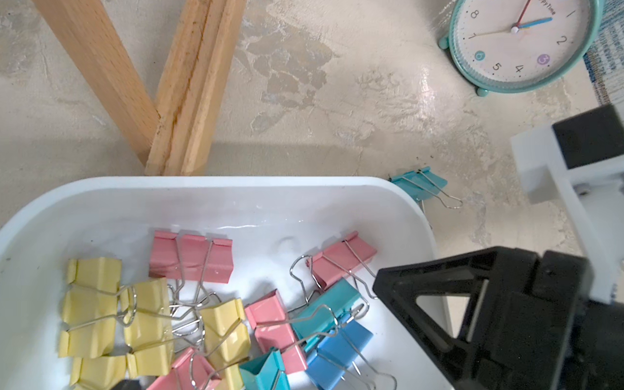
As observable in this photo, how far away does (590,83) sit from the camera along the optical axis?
49.6 cm

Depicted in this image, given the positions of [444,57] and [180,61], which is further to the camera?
[444,57]

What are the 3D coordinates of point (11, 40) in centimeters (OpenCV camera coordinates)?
(-18.9, -9.1, 20.3)

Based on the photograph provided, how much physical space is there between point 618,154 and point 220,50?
0.684 ft

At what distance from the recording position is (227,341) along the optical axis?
0.19m

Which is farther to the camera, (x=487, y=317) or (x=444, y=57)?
(x=444, y=57)

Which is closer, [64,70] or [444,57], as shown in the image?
[64,70]

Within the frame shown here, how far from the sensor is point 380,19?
346 millimetres

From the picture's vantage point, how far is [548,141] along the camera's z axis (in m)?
0.18

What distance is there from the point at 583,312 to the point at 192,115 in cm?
20.4

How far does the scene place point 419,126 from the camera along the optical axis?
1.097 ft

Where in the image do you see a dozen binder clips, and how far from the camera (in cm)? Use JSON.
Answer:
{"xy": [204, 331], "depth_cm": 20.4}

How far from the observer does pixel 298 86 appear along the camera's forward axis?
285 millimetres

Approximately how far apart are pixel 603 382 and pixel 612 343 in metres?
0.01

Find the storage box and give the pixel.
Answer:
(234,181)

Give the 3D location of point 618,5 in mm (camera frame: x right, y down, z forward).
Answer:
(454, -261, 510)

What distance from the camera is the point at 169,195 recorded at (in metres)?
0.17

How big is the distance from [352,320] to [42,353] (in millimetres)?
187

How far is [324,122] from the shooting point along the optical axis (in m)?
0.29
